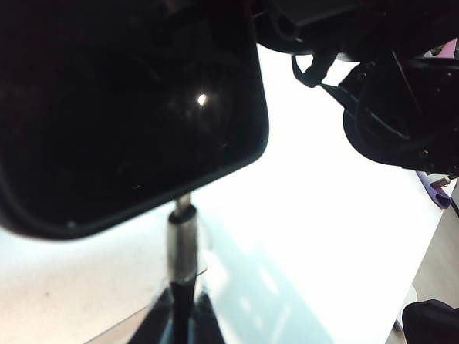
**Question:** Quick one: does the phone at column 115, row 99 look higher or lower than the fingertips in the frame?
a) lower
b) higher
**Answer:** b) higher

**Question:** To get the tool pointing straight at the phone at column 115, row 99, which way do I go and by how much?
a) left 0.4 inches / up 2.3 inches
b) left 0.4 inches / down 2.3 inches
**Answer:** a) left 0.4 inches / up 2.3 inches

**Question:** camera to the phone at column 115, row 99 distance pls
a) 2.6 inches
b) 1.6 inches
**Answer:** a) 2.6 inches

